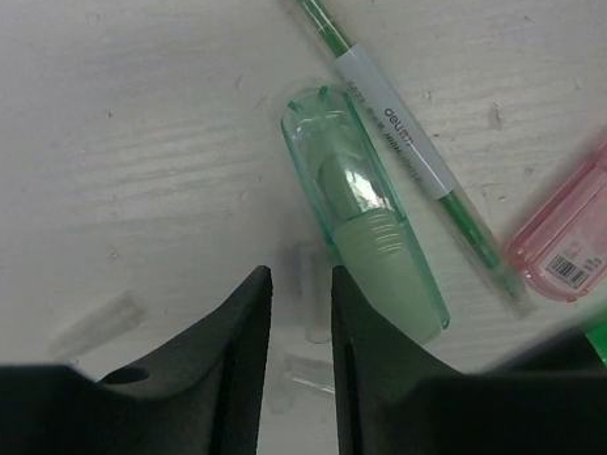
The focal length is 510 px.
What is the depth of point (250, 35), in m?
0.135
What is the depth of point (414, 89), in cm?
14.0
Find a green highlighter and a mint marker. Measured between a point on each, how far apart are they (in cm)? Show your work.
Green highlighter: at (348, 190), depth ≈ 14.1 cm
Mint marker: at (365, 81), depth ≈ 13.5 cm
Difference across the image ≈ 2.9 cm
Depth difference = 14.1 - 13.5 = 0.6 cm
Distance = √(difference across the image² + depth difference²) = √(2.9² + 0.6²) = 3.0 cm
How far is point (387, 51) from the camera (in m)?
0.136
